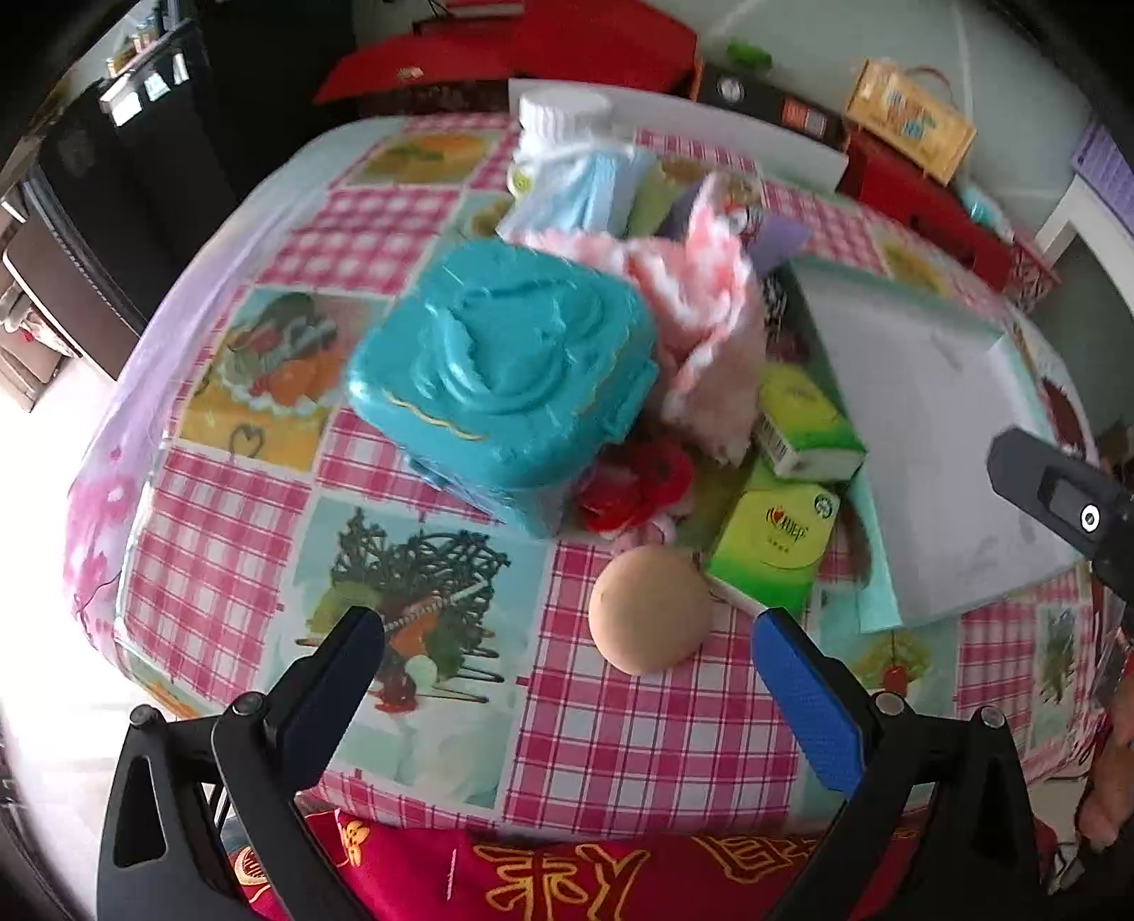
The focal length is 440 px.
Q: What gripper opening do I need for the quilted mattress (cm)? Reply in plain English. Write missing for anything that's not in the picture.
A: missing
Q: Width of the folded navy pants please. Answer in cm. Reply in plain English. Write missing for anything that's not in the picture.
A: missing
Q: To grasp the tan sponge ball, what opening width is needed (cm)? Reply in plain English. Write missing for anything that's not in the picture.
A: The tan sponge ball is roughly 5.2cm across.
